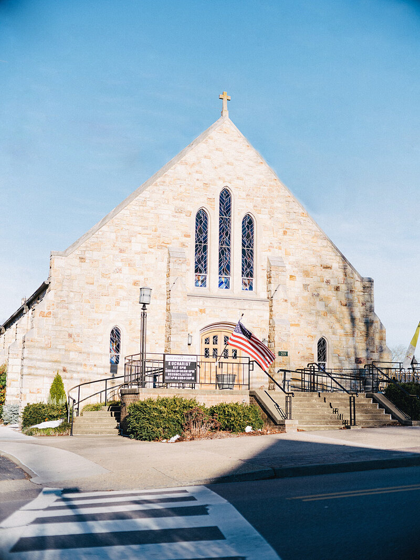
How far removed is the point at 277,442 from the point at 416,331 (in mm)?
14350

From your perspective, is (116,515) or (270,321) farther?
(270,321)

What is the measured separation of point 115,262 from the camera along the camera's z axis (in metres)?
23.1

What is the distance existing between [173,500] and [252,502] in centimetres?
108

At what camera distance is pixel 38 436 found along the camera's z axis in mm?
18391

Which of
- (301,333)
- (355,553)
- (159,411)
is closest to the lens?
(355,553)

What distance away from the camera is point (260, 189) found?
85.7 feet

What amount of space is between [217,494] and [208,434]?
307 inches

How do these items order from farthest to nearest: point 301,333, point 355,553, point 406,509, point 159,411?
point 301,333 → point 159,411 → point 406,509 → point 355,553

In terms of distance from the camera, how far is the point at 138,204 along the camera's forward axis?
941 inches

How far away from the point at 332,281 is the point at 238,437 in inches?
496

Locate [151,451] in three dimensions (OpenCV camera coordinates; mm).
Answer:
(-1310, 3831, 13227)

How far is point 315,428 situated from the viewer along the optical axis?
18.0 metres

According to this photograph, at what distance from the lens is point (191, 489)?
28.9 ft

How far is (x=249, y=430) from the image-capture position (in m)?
16.9

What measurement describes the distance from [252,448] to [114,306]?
11348 millimetres

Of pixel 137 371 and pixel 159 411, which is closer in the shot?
pixel 159 411

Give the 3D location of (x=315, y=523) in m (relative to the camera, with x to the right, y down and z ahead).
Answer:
(1.16, 2.69, 6.52)

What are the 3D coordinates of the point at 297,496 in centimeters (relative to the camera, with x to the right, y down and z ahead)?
(119, 294, 803)

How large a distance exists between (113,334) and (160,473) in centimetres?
1316

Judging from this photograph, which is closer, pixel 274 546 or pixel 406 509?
pixel 274 546

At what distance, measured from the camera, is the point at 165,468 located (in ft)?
34.3

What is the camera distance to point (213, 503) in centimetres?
773
